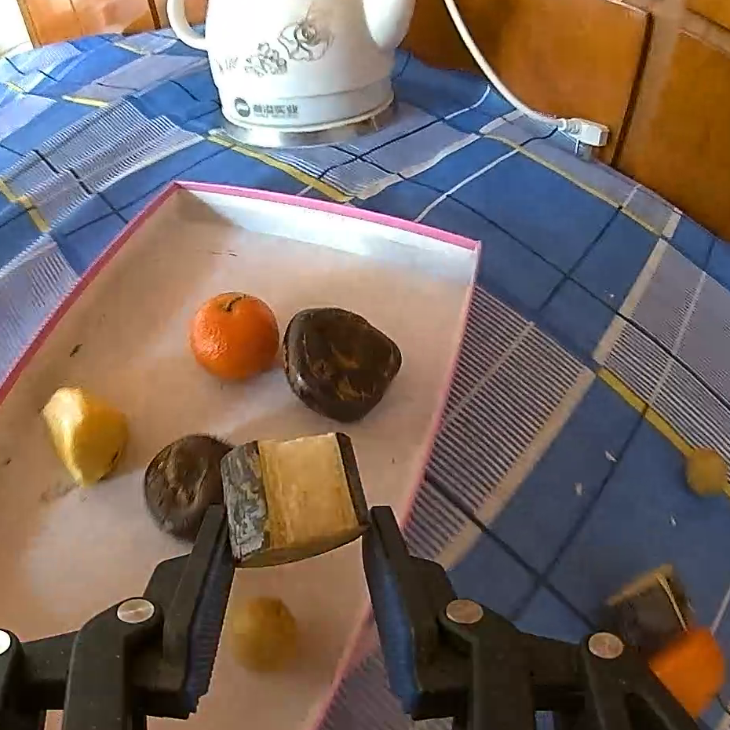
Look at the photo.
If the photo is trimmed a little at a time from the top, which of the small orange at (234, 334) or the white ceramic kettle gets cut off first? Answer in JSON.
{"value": "the white ceramic kettle"}

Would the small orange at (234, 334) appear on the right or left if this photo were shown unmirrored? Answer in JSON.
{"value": "left"}

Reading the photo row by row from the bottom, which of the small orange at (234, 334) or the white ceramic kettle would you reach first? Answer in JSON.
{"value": "the small orange"}

